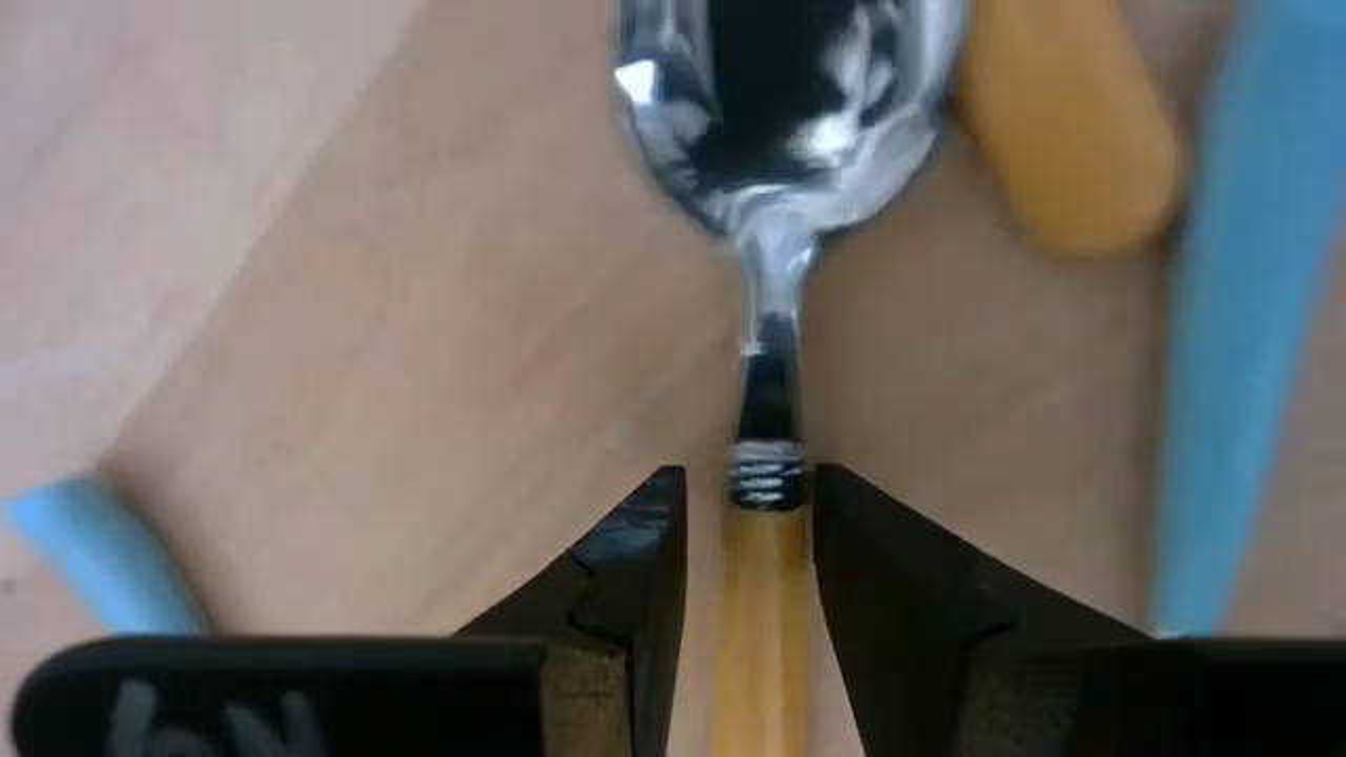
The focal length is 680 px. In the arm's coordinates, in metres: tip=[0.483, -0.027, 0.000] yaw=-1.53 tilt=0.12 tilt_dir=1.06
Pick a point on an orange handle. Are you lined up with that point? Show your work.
Orange handle: at (762, 629)
Going straight down, the gripper lands at: (741, 502)
Offset right in the picture ≈ 0.003 m
Offset up in the picture ≈ -0.014 m
Picture right, in the arm's axes = (cos(yaw), sin(yaw)) = (cos(-1.53), sin(-1.53)) = (0.041, -0.999)
Picture up, in the arm's axes = (-sin(yaw), cos(yaw)) = (0.999, 0.041)
Move = offset right * picture right + offset up * picture up = 0.003 * (0.041, -0.999) + (-0.014) * (0.999, 0.041) = (-0.014, -0.004) m
New position = tip + move = (0.483, -0.027) + (-0.014, -0.004) = (0.469, -0.031) m
Length of the move = sqrt((-0.014)^2 + (-0.004)^2) = 0.015 m
Lined up (within 0.02 m)? 0.015 < 0.02, so yes
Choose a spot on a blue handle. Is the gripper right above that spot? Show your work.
Blue handle: at (1262, 316)
Going straight down, the gripper lands at: (741, 502)
Offset right in the picture ≈ 0.064 m
Offset up in the picture ≈ 0.033 m
Picture right, in the arm's axes = (cos(yaw), sin(yaw)) = (cos(-1.53), sin(-1.53)) = (0.041, -0.999)
Picture up, in the arm's axes = (-sin(yaw), cos(yaw)) = (0.999, 0.041)
Move = offset right * picture right + offset up * picture up = 0.064 * (0.041, -0.999) + 0.033 * (0.999, 0.041) = (0.036, -0.063) m
New position = tip + move = (0.483, -0.027) + (0.036, -0.063) = (0.519, -0.090) m
Length of the move = sqrt(0.036^2 + (-0.063)^2) = 0.073 m
Lined up (within 0.02 m)? 0.073 >= 0.02, so no
